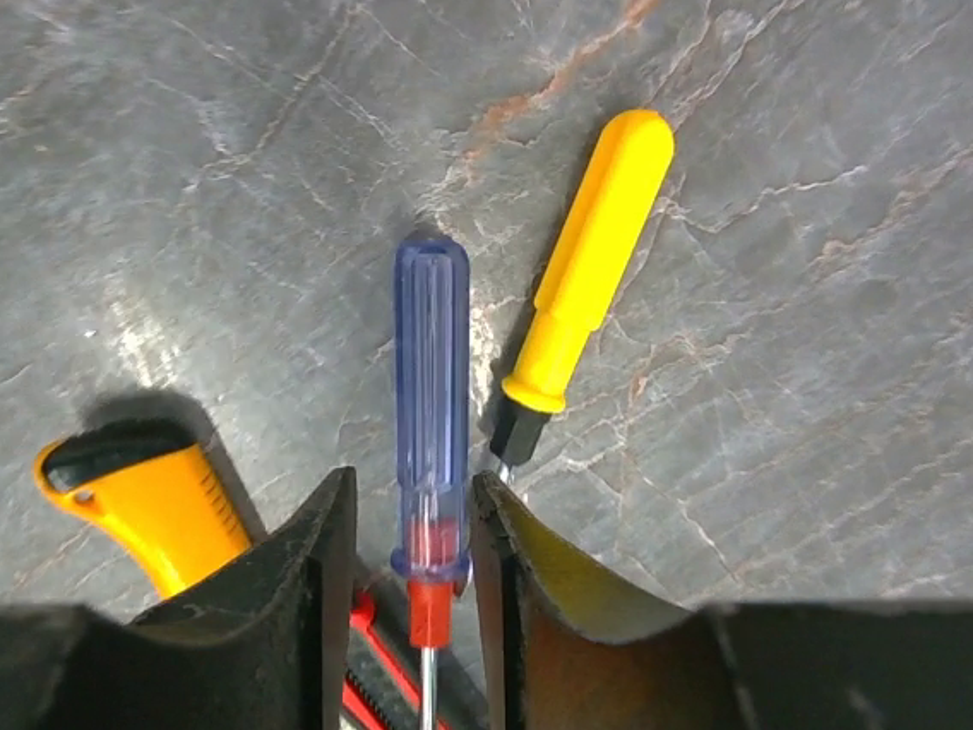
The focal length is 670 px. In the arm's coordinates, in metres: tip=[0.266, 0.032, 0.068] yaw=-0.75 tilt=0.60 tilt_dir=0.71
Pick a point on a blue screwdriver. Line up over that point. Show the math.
Blue screwdriver: pixel (432, 353)
Spot straight below the gripper: (403, 436)
Offset right in the picture: about 0.008 m
Offset up in the picture: about 0.022 m
Picture right, in the arm's axes = (cos(yaw), sin(yaw)) = (cos(-0.75), sin(-0.75)) = (0.732, -0.682)
Picture up, in the arm's axes = (-sin(yaw), cos(yaw)) = (0.682, 0.732)
Move = offset right * picture right + offset up * picture up = 0.008 * (0.732, -0.682) + 0.022 * (0.682, 0.732) = (0.021, 0.011) m
Target = tip + move = (0.266, 0.032) + (0.021, 0.011) = (0.287, 0.043) m
Length of the move = sqrt(0.021^2 + 0.011^2) = 0.024 m
Already lined up (within 0.02 m)? 0.024 >= 0.02, so no
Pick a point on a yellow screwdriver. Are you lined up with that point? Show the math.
Yellow screwdriver: pixel (588, 276)
Spot straight below the gripper: (403, 436)
Offset right in the picture: about 0.050 m
Offset up in the picture: about 0.041 m
Picture right, in the arm's axes = (cos(yaw), sin(yaw)) = (cos(-0.75), sin(-0.75)) = (0.732, -0.682)
Picture up, in the arm's axes = (-sin(yaw), cos(yaw)) = (0.682, 0.732)
Move = offset right * picture right + offset up * picture up = 0.050 * (0.732, -0.682) + 0.041 * (0.682, 0.732) = (0.065, -0.004) m
Target = tip + move = (0.266, 0.032) + (0.065, -0.004) = (0.331, 0.028) m
Length of the move = sqrt(0.065^2 + (-0.004)^2) = 0.065 m
Lined up (within 0.02 m)? 0.065 >= 0.02, so no
